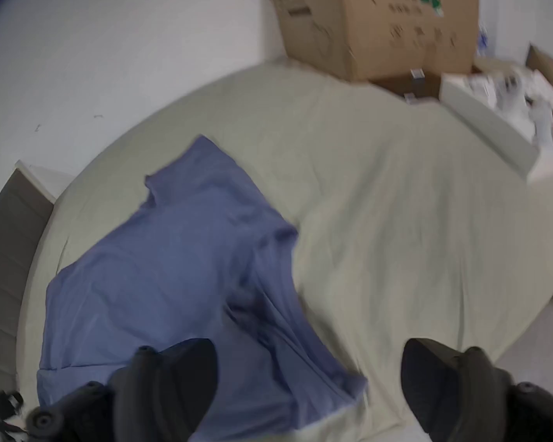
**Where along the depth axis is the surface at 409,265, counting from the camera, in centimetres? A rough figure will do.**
20

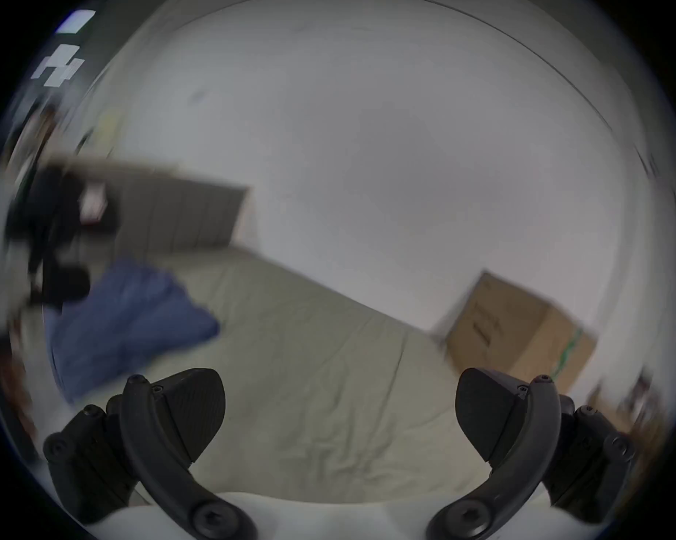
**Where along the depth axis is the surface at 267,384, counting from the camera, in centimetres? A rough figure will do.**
44

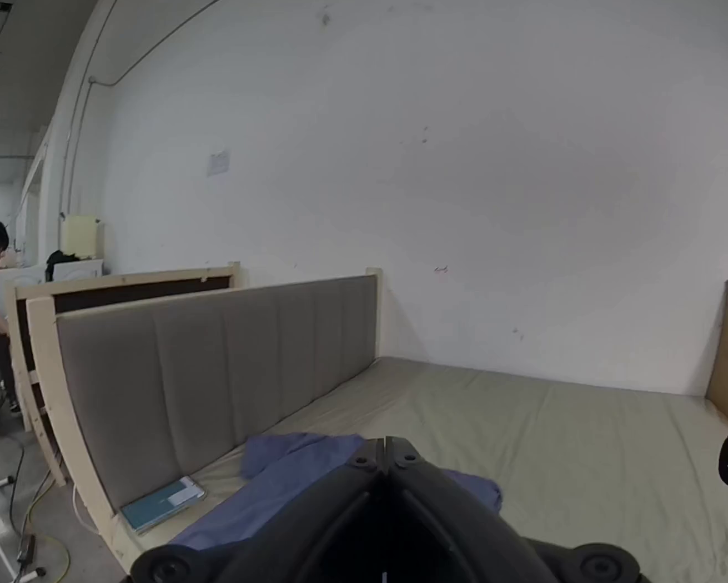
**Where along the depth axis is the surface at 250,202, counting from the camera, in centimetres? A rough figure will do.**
166

